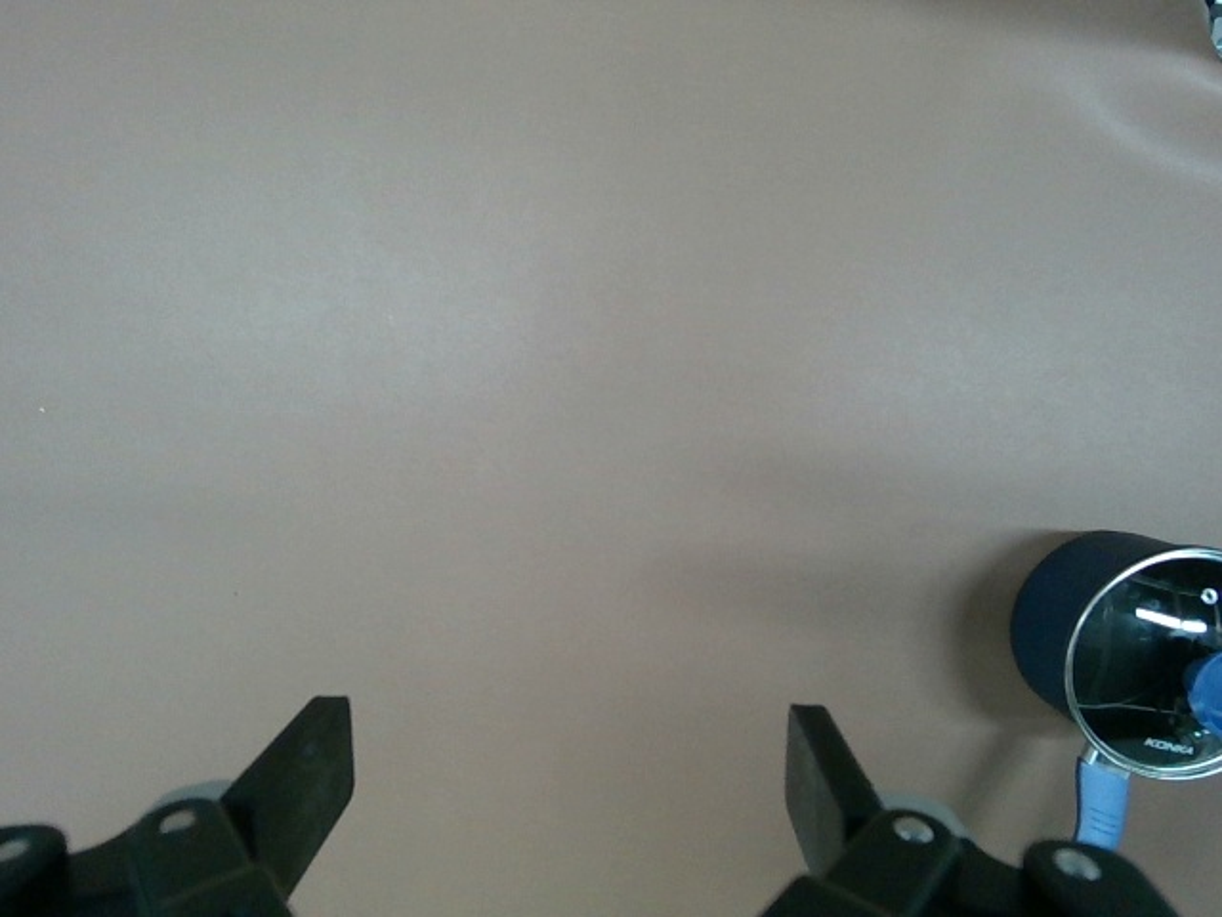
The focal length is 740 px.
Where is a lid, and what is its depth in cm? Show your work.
Location: (1142, 673)
Opposite edges: (1143, 562), (1143, 772)
Size in the image = 772 − 562 = 210 px
True size ≈ 15.4 cm
Depth = focal length × true size ÷ size in the image = 740 × 15.4 ÷ 210 = 54.3 cm
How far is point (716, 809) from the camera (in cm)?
62.6
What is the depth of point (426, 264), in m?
0.577
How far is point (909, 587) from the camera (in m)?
0.609
